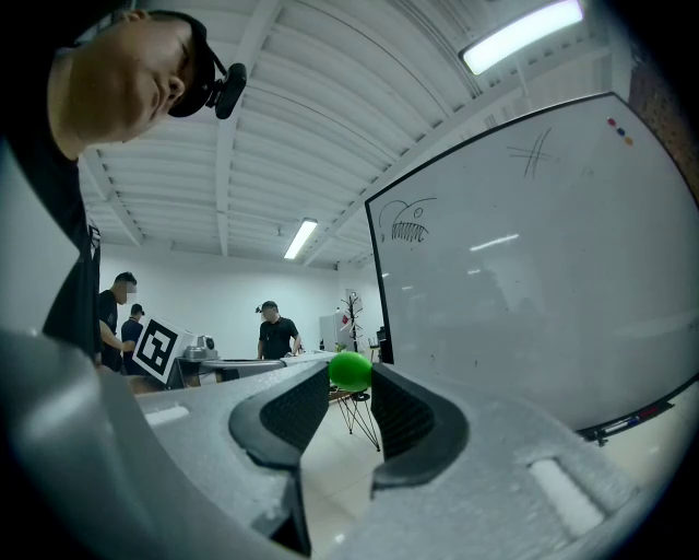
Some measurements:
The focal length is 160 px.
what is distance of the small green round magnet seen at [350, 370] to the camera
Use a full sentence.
The distance between the lens and the small green round magnet seen at [350, 370] is 0.099m.

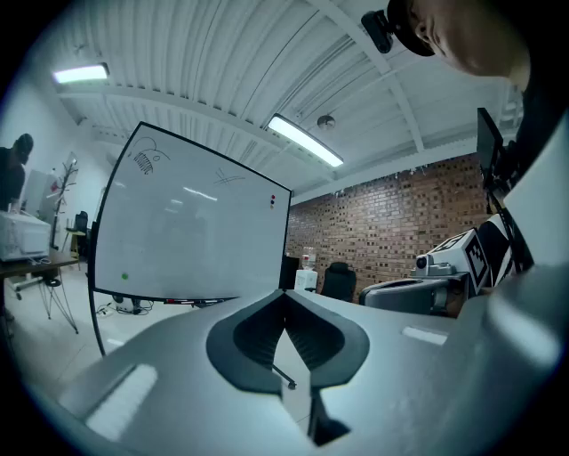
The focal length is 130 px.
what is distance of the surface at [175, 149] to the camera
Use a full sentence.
The distance between the lens and the surface at [175, 149] is 0.566m.

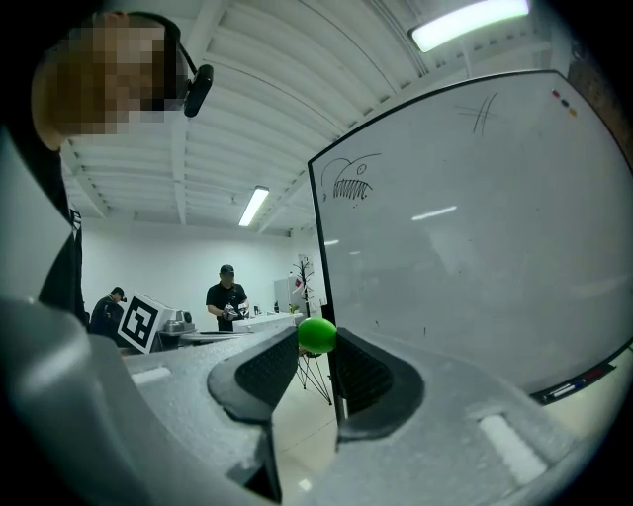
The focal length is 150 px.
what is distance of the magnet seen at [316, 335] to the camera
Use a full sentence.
The distance between the lens and the magnet seen at [316, 335] is 0.098m.

